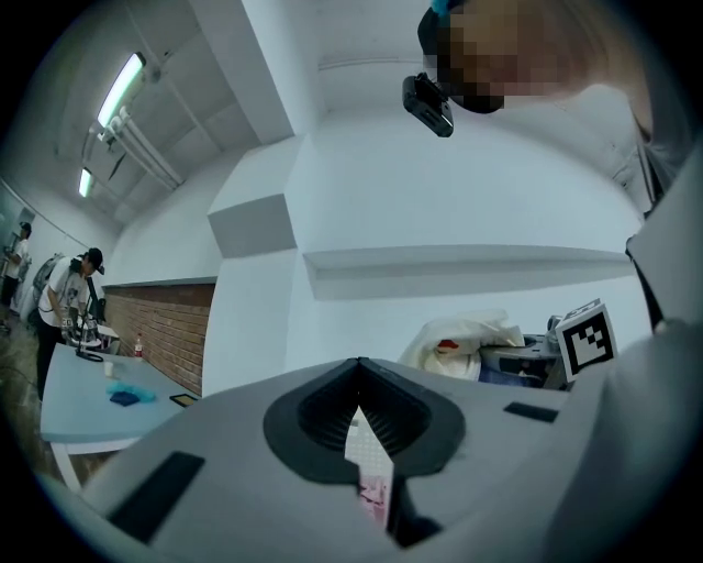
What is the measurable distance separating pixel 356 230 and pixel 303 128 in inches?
31.10

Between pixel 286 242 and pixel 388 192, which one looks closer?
pixel 286 242

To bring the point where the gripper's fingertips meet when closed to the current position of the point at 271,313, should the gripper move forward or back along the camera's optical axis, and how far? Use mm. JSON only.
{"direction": "forward", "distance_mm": 396}

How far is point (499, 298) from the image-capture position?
589mm

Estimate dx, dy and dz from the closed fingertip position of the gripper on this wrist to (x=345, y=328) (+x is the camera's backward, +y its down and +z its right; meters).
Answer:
(-0.535, 0.146, -0.041)

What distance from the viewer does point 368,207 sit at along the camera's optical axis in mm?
646

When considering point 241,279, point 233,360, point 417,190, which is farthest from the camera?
point 417,190

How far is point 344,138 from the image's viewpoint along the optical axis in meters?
0.908

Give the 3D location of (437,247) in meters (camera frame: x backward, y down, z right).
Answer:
(-0.566, -0.113, 0.310)

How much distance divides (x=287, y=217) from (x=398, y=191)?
18.55 inches

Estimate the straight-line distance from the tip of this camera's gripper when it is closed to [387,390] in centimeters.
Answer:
3.9

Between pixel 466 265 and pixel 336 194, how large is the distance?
0.672 meters

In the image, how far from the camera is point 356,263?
698 millimetres

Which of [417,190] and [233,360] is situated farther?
[417,190]

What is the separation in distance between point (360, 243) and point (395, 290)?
247mm

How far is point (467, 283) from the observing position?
63.7 centimetres

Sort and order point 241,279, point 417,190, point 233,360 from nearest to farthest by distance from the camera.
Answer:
1. point 233,360
2. point 241,279
3. point 417,190

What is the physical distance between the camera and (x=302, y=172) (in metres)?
0.625

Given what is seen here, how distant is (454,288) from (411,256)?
0.236 metres

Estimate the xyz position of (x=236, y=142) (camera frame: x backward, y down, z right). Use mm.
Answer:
(-1273, -1493, -1279)

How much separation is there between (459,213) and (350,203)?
45.3cm

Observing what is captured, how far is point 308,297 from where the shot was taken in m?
0.635

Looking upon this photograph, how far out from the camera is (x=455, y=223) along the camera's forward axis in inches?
22.31

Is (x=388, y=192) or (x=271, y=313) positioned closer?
(x=271, y=313)

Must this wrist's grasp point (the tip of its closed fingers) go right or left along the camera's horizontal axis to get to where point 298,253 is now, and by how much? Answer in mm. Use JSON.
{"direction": "left", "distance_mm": 211}

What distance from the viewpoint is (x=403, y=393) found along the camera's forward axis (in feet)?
0.202

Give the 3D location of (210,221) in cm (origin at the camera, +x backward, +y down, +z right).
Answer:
(-55.3, -24.2, -60.8)
